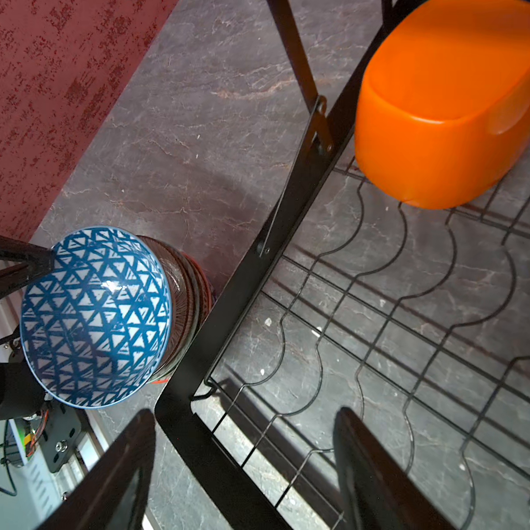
Along the hand's up/down axis, how far is the orange bowl at (448,104) from the gripper's pointing line?
1) 8.6 cm up
2) 8.6 cm down
1)
left or right of the gripper, the orange bowl at (448,104)?
1) right
2) left
1)
The blue triangle-patterned bowl at (95,316) on the left side of the tool?
1) No
2) Yes
2)
Camera distance of the blue triangle-patterned bowl at (95,316)?
1) 24.7 cm
2) 39.2 cm
1)
Let me know the depth of the orange bowl at (448,104).
1) 31.2 cm
2) 16.8 cm
2)
